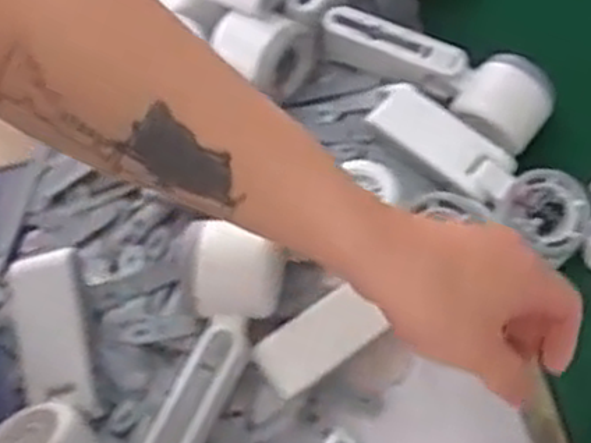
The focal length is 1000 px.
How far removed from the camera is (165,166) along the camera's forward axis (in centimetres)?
45.7

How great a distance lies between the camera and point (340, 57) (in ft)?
2.346

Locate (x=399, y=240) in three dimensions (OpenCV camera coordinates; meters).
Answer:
(0.048, 0.009, 0.461)

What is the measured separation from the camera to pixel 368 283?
46.6cm

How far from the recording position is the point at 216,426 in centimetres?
62.9

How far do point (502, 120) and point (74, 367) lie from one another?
30.8cm

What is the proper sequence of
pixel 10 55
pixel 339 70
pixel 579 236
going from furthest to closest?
pixel 339 70 > pixel 579 236 > pixel 10 55

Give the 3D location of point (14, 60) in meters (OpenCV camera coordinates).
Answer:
(-0.114, -0.068, 0.437)

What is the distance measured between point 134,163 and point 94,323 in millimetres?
225

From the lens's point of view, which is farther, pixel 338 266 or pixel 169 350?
pixel 169 350

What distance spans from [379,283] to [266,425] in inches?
7.60

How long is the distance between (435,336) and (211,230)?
0.204 meters

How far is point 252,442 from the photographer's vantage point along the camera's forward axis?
623 millimetres

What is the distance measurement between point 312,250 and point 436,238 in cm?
5.8

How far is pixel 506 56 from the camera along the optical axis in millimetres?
671

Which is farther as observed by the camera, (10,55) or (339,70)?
(339,70)

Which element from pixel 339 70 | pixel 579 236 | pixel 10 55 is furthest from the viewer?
pixel 339 70

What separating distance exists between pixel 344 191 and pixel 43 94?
0.440 ft

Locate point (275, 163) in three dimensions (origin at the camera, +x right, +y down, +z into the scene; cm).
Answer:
(-0.8, -2.6, 46.1)

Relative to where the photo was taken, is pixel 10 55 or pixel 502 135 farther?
pixel 502 135

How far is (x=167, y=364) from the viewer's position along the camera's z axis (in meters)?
0.647

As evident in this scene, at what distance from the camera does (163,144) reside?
17.69 inches

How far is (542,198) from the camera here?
0.624 m
